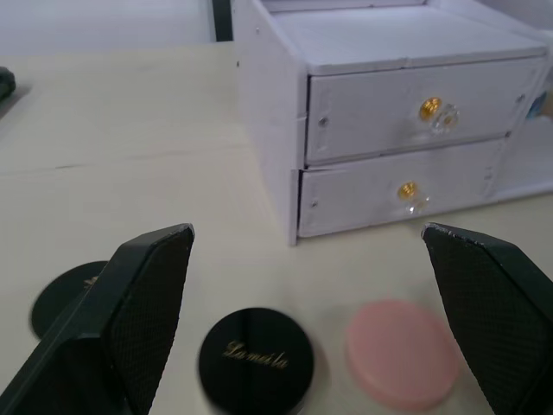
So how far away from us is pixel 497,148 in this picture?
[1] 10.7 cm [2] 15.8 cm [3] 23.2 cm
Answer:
3
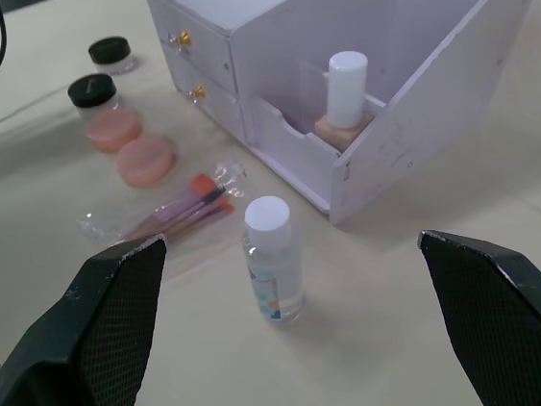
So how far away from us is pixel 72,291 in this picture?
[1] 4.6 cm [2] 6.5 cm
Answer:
2
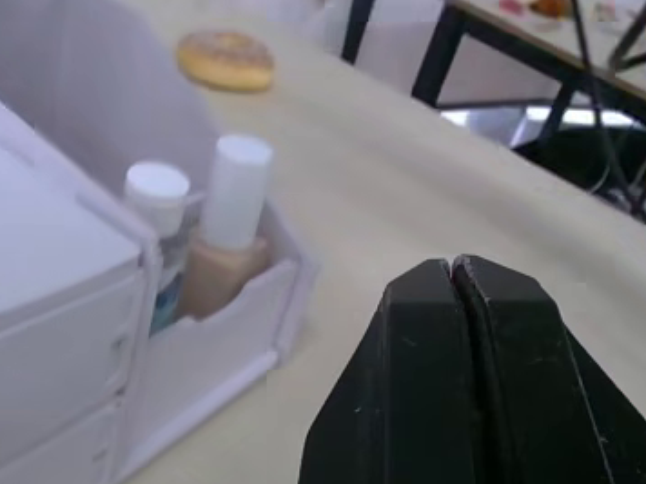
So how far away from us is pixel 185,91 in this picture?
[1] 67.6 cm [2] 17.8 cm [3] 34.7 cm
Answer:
3
